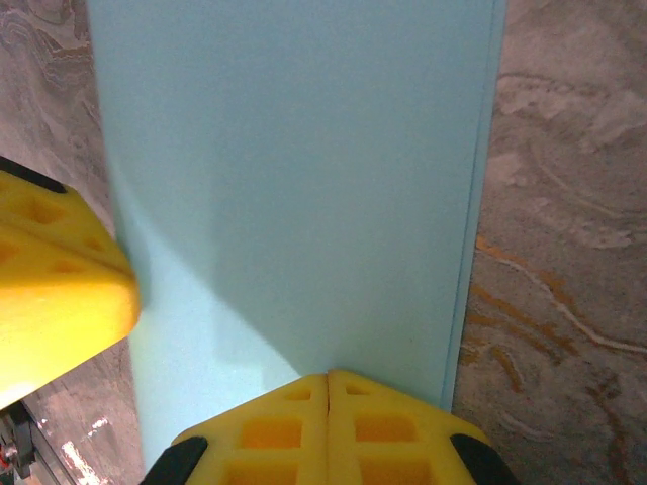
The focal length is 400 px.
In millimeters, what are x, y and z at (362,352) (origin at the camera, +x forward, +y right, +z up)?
(86, 8, -24)

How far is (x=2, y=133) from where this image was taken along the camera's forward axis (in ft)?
0.70

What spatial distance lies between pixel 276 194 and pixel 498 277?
0.05m

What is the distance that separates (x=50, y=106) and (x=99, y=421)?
15.9 cm

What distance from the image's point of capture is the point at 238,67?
3.61 inches

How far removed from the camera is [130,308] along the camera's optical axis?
9.1 centimetres

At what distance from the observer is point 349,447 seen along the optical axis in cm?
6.1

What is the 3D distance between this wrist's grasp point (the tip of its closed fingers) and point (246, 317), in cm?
3.1

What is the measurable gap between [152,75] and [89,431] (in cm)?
20.8

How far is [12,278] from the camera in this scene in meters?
0.07

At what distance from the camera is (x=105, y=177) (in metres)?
0.15

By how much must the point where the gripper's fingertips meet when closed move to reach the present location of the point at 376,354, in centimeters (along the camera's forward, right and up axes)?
(-0.9, 1.0, 1.2)

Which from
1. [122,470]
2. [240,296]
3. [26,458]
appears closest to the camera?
[240,296]

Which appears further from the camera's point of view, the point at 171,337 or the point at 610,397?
the point at 171,337

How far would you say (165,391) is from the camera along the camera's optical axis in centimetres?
14.9

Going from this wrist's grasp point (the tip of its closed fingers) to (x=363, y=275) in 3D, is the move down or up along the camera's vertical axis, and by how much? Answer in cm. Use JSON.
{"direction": "up", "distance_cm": 2.9}

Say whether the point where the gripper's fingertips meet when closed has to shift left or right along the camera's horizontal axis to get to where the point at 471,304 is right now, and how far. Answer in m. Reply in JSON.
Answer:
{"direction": "right", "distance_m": 0.025}

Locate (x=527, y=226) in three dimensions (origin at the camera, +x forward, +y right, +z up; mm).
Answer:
(62, 32, 3)

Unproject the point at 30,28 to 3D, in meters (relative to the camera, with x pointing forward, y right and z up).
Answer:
(0.163, -0.122, 0.089)

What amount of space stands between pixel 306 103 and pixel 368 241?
3.1cm

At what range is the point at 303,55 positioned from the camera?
80 mm

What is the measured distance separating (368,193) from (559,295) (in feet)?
0.12

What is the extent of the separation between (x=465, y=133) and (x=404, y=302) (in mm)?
33

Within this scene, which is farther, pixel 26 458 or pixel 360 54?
pixel 26 458

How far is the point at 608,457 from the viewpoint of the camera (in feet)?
0.20

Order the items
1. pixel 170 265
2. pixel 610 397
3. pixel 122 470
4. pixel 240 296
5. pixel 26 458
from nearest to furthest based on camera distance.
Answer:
pixel 610 397 < pixel 240 296 < pixel 170 265 < pixel 122 470 < pixel 26 458
